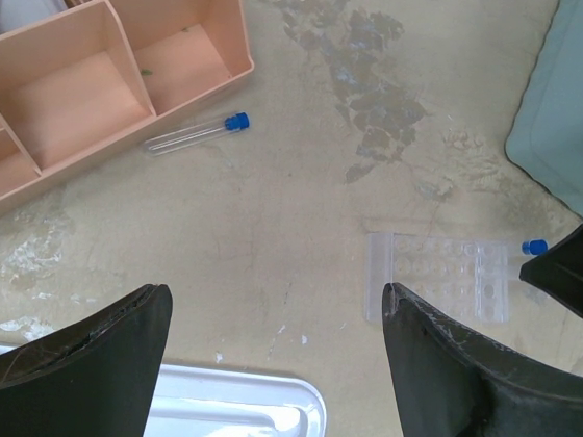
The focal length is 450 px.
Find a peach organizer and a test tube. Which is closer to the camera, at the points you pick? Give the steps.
Peach organizer: pixel (91, 105), depth ≈ 29.5 cm
Test tube: pixel (222, 126), depth ≈ 35.7 cm
Comparison: 29.5 < 35.7
Closer: peach organizer
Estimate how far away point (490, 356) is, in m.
0.085
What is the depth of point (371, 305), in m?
0.394
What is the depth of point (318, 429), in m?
0.352
